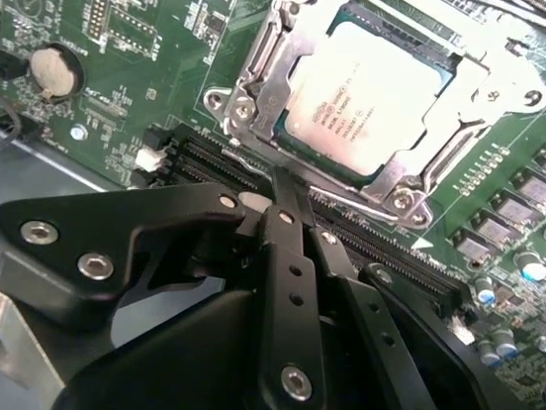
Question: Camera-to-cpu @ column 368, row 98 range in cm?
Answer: 13.5cm

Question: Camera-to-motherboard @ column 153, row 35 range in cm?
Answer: 14.8cm

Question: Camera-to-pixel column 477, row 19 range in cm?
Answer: 12.2cm

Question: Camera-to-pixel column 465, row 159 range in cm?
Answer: 14.6cm

